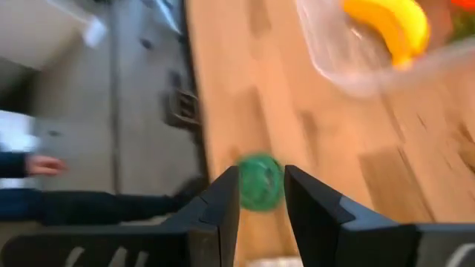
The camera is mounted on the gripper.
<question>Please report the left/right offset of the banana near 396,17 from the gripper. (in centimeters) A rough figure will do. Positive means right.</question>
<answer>13</answer>
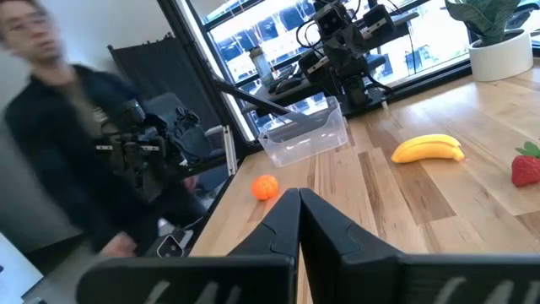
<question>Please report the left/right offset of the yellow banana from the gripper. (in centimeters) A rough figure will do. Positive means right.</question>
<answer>23</answer>
